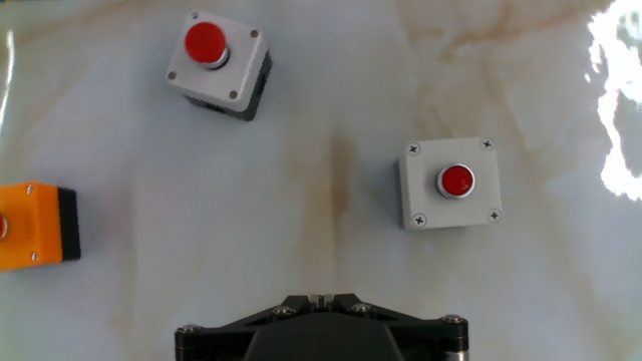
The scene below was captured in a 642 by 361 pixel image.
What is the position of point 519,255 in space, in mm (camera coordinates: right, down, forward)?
(191, 67, 447)

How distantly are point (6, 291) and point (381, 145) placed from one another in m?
0.410

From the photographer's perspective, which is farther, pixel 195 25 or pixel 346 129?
pixel 346 129

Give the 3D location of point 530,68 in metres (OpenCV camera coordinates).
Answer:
(0.211, -0.122, 0.468)

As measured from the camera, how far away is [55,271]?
18.14 inches

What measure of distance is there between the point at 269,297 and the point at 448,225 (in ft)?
0.631

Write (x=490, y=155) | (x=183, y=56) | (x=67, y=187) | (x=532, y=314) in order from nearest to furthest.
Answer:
(x=490, y=155) → (x=183, y=56) → (x=532, y=314) → (x=67, y=187)

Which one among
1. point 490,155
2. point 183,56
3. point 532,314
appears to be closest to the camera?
point 490,155

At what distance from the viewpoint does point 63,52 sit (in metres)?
0.489

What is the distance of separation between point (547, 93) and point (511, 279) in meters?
0.192

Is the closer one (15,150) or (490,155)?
(490,155)

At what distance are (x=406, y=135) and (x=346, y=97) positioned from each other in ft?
0.243

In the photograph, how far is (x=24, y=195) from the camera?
15.98 inches

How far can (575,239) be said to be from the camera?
1.466 feet

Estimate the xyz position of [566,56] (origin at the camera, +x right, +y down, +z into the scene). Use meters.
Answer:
(0.249, -0.134, 0.468)

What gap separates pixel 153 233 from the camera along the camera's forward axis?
462 mm

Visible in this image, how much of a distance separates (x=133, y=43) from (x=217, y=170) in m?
0.167

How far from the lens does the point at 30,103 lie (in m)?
0.483

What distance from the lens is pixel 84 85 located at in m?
0.483

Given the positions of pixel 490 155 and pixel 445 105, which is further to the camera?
pixel 445 105

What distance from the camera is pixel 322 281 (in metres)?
0.451

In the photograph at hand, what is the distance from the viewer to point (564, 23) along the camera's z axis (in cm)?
47.2

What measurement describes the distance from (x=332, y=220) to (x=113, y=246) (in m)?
0.224
